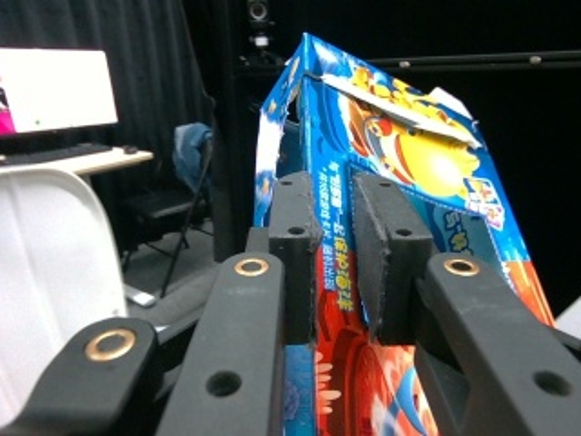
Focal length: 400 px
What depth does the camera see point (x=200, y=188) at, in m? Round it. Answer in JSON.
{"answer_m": 2.07}

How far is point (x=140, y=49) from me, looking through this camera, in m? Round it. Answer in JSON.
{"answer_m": 2.30}

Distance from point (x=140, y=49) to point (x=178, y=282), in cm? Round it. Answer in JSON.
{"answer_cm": 135}

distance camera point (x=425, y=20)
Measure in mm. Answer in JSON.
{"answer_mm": 1060}

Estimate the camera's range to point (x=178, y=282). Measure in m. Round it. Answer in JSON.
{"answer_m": 2.11}

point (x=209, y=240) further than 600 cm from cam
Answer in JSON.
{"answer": false}

